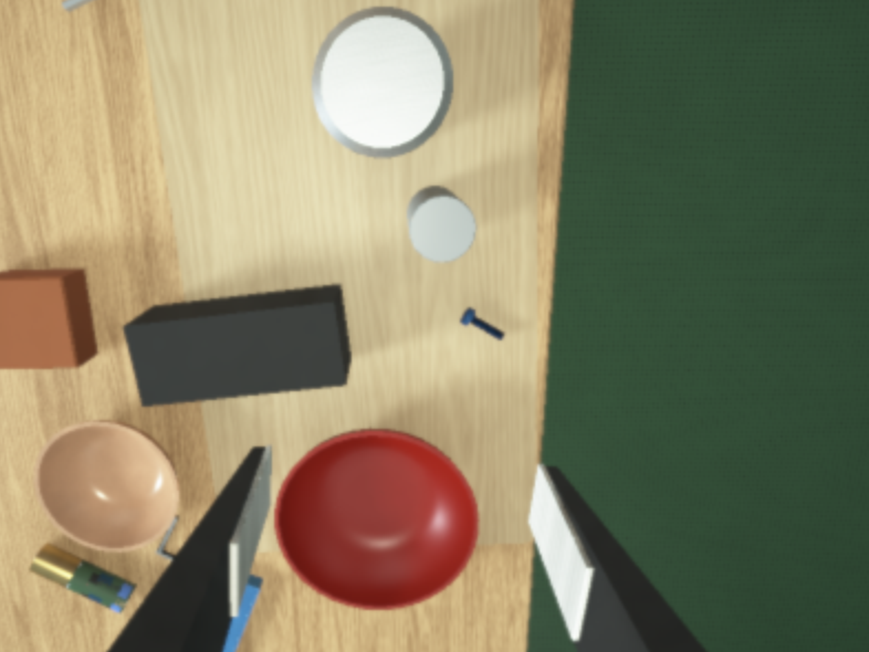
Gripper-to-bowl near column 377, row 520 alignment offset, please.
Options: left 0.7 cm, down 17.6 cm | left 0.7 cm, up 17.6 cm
left 0.7 cm, down 17.6 cm

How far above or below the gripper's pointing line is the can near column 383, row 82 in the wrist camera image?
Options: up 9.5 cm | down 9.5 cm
up 9.5 cm

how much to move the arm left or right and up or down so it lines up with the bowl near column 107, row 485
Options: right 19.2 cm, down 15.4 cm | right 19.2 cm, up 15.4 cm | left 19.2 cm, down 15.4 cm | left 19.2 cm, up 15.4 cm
left 19.2 cm, down 15.4 cm

